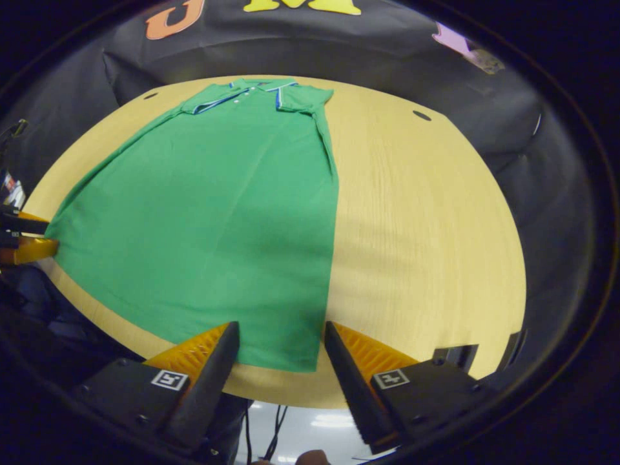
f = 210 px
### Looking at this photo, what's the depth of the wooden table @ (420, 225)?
20.2 centimetres

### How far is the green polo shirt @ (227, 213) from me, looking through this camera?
18.0 centimetres

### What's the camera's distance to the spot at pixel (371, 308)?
15.2 centimetres

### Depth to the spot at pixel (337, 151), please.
24.9 centimetres

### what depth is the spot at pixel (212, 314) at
13.2 centimetres

